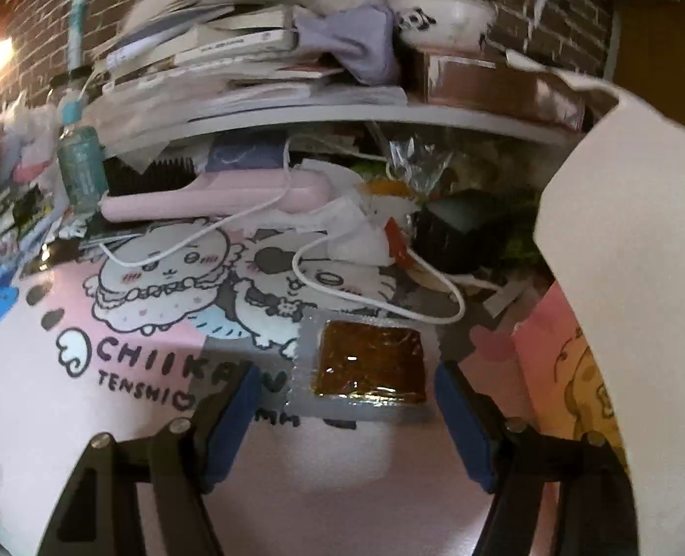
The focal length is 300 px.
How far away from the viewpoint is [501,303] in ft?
0.579

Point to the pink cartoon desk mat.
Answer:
[79, 420]

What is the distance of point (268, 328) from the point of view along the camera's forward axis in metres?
0.147

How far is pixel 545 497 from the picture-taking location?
3.26 inches

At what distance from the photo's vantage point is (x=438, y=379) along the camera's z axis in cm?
11.0

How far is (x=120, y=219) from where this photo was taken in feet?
0.629

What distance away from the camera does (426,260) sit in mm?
196

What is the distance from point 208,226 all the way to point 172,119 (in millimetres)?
105

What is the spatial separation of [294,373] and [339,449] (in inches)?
1.59

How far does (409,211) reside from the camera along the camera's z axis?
0.756 feet

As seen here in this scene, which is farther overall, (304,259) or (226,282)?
(304,259)

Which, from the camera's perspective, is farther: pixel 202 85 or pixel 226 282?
pixel 202 85

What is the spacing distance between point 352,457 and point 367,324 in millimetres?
67

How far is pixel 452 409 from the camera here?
0.093 metres

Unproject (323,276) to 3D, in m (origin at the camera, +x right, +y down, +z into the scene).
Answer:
(-0.011, -0.001, 0.179)

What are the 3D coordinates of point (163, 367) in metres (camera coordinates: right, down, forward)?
(-0.086, 0.042, 0.121)

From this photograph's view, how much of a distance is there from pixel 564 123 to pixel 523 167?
0.251 ft
